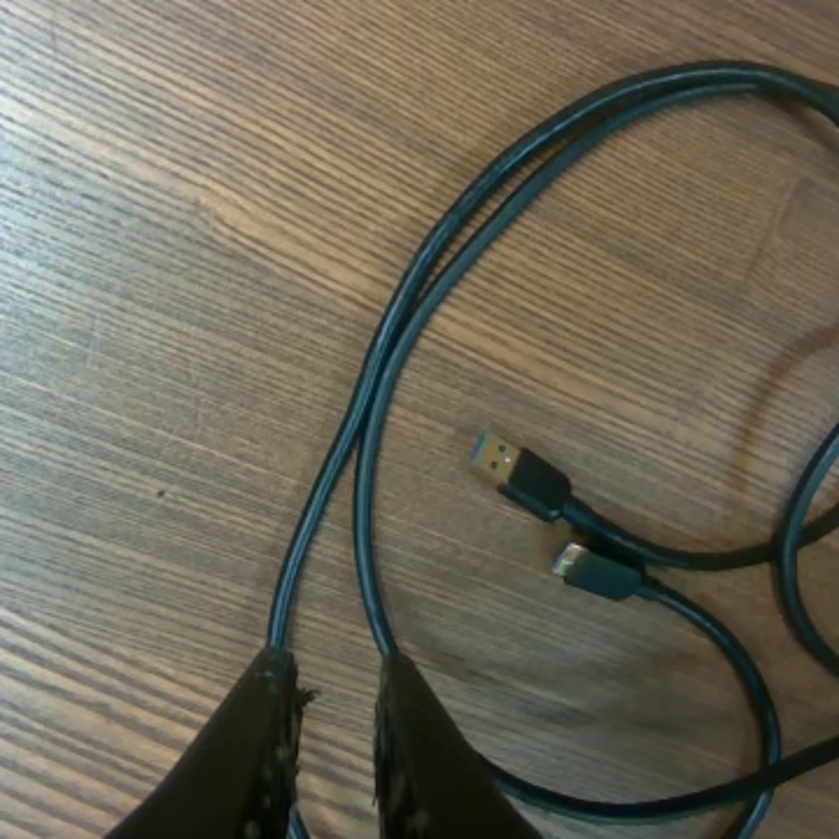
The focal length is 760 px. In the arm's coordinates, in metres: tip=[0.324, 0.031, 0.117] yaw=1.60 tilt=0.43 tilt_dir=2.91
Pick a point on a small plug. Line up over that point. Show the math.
Small plug: at (516, 469)
Spot straight below the gripper: (286, 517)
Gap right in the picture ~ 0.069 m
Gap up in the picture ~ 0.014 m
Picture right, in the arm's axes = (cos(yaw), sin(yaw)) = (cos(1.60), sin(1.60)) = (-0.029, 1.000)
Picture up, in the arm's axes = (-sin(yaw), cos(yaw)) = (-1.000, -0.029)
Move = gap right * picture right + gap up * picture up = 0.069 * (-0.029, 1.000) + 0.014 * (-1.000, -0.029) = (-0.016, 0.069) m
New position = tip + move = (0.324, 0.031) + (-0.016, 0.069) = (0.308, 0.100) m
Length of the move = sqrt((-0.016)**2 + 0.069**2) = 0.071 m
Lined up to begin with (within 0.02 m)? 0.071 >= 0.02, so no
